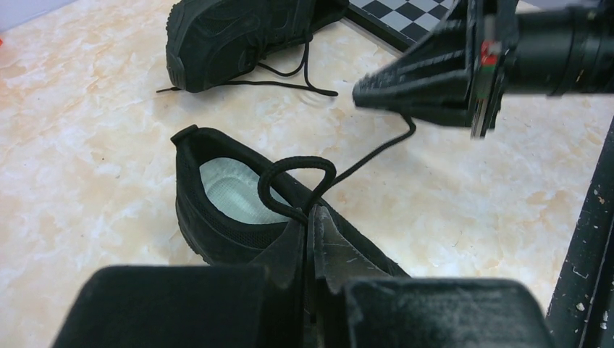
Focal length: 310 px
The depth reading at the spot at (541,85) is 204mm.
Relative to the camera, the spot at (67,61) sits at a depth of 395mm.
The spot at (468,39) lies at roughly 206mm from the camera.
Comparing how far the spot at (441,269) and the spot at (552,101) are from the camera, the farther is the spot at (552,101).
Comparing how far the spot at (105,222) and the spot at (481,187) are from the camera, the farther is the spot at (481,187).
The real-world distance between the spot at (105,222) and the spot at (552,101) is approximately 550mm.
